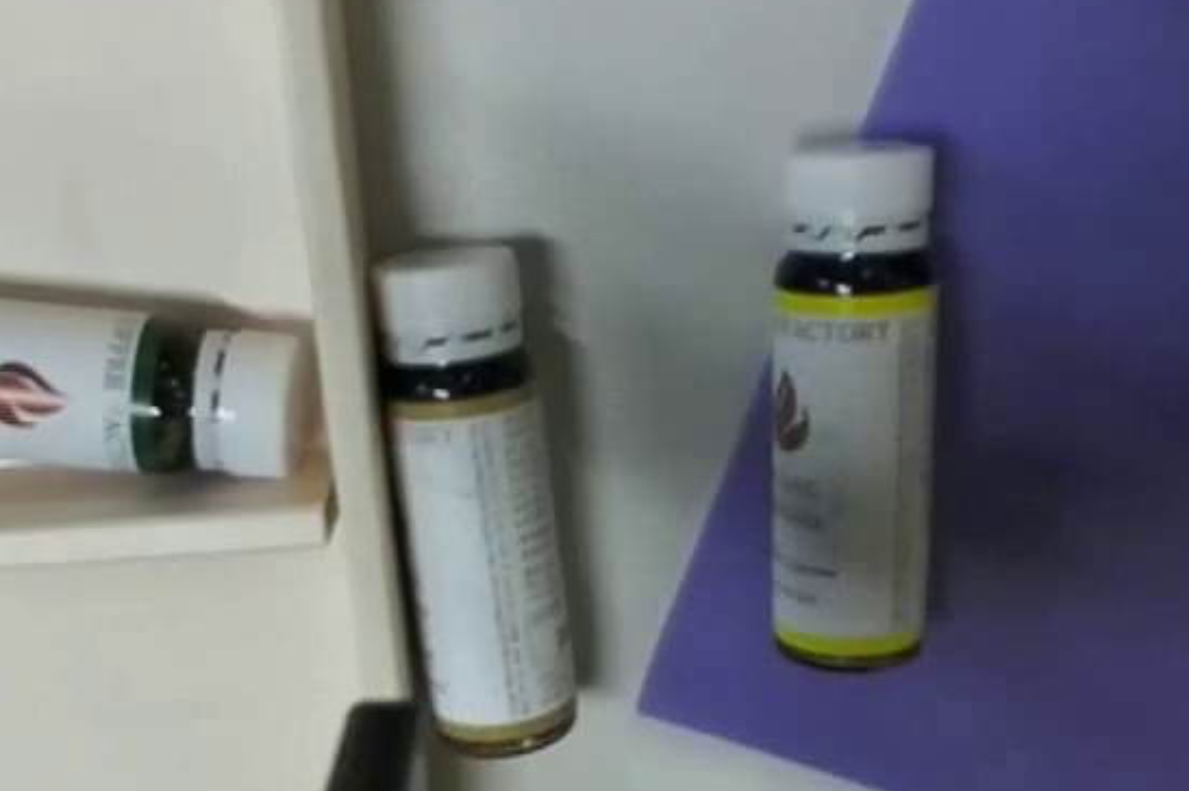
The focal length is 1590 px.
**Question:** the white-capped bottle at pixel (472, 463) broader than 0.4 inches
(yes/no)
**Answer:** Yes

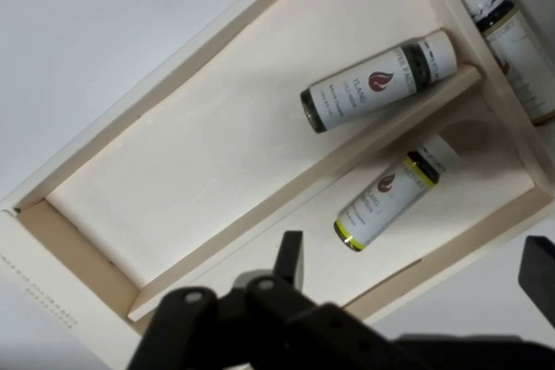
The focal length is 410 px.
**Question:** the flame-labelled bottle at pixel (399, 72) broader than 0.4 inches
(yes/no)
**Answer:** Yes

